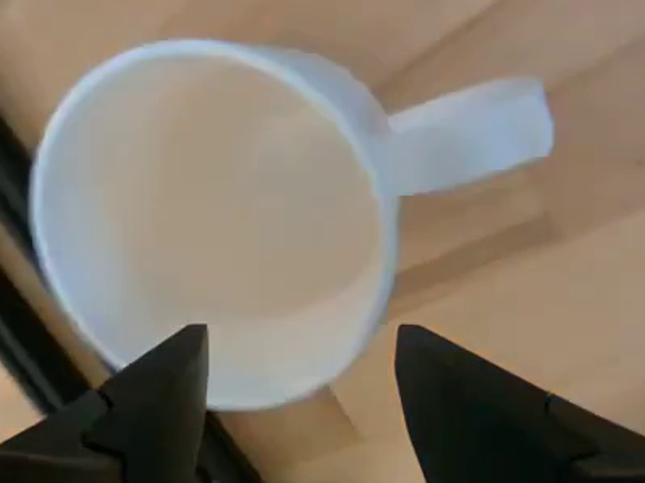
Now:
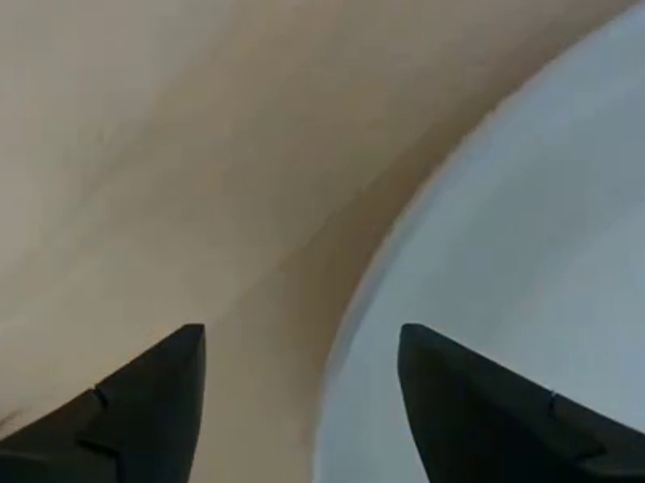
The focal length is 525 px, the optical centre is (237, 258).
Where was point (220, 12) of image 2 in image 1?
out of view
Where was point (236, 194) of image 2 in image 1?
hidden
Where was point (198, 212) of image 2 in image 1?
hidden
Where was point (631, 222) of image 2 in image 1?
out of view
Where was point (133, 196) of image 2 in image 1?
hidden
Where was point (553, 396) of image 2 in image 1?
on the gripper
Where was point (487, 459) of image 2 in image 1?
on the gripper
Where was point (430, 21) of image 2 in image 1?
out of view
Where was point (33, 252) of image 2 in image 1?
hidden
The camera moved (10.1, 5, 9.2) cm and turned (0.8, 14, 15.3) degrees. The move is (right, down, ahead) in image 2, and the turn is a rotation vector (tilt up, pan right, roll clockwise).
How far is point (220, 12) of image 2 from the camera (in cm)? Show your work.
Same point in image 1: out of view, so can't triangulate
Depth by eye ≈ 10.5 cm
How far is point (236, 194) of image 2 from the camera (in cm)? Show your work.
Same point in image 1: hidden, so can't triangulate
Depth by eye ≈ 11.9 cm
